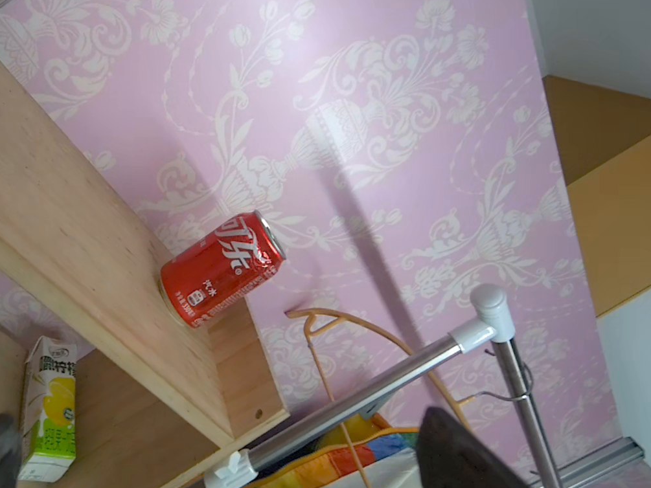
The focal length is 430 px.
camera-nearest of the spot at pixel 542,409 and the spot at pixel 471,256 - The spot at pixel 471,256.
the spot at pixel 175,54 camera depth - 17.0 inches.
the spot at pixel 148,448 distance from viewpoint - 16.3 inches.
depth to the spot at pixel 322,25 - 18.9 inches.
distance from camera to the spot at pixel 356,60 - 20.3 inches.
